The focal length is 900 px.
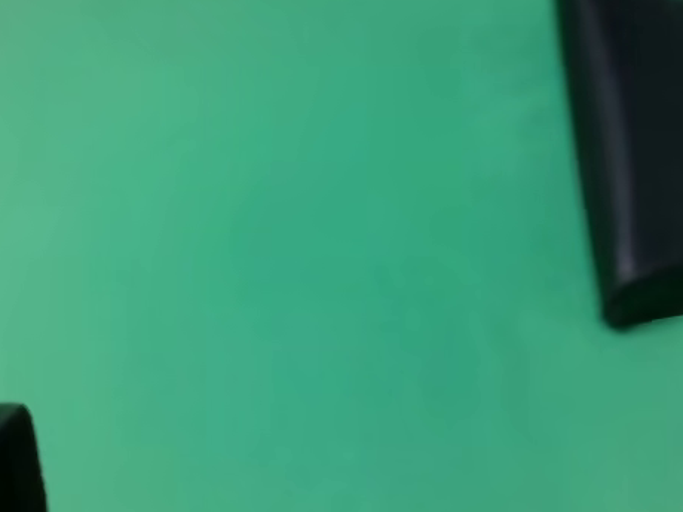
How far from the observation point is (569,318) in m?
0.359

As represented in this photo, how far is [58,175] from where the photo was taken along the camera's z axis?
427 millimetres

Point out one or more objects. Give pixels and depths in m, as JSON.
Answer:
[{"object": "black case", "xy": [657, 144], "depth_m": 0.346}]

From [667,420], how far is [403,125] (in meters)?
0.171

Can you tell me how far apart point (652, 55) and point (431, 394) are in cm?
16.3

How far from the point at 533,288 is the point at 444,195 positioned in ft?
0.190

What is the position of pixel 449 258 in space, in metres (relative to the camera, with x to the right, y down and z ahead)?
(0.045, 0.001, 0.378)

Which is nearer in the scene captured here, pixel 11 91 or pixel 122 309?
pixel 122 309

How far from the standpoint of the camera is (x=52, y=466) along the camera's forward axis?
362 mm

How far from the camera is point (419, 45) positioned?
0.433m

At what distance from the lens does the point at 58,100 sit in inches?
17.62

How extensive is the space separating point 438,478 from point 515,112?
0.555 ft

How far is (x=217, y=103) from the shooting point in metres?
0.434

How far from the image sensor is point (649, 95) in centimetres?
35.4

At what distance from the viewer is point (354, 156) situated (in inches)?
16.08

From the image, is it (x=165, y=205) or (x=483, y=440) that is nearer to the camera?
(x=483, y=440)

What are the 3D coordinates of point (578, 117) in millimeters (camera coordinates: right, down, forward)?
(99, -58, 375)
